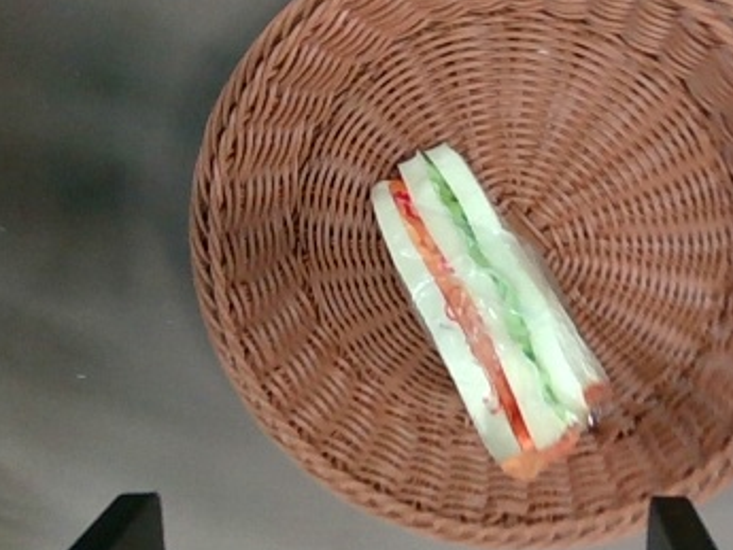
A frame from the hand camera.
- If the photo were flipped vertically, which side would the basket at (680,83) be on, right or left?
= right
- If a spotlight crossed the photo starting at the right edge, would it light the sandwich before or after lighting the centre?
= before
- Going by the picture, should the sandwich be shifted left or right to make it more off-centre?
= right
